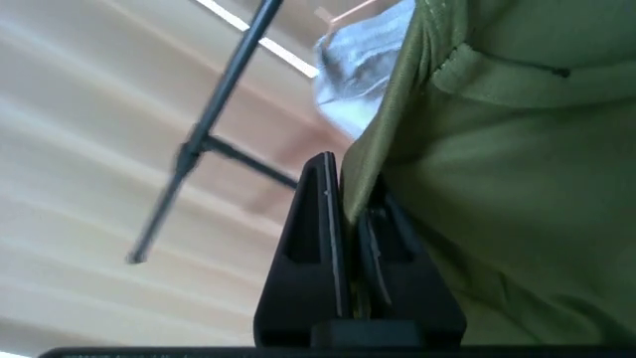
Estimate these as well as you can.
What's the camera's distance to the point at [42, 270]? Report lengths in millimetres. No need to be exact.
880
What's the camera's distance to the point at [56, 253]? Report lengths in millimetres. No need to be exact.
862
What's the camera's distance to the point at [151, 103]? Report lengths in millimetres. No need to be exact.
684
What's the camera's distance to the point at [209, 119]? Report lengths in millimetres. No need to be exact.
453
What's the camera's distance to the point at [253, 220]? Report lengths in millimetres. No need to be exact.
906
What's the camera's distance to the point at [251, 109]? Report lengths in millimetres. No need to be exact.
724
Estimate the distance from the camera to the point at [32, 306]. Report lengths in millimetres. No need to be exact.
933
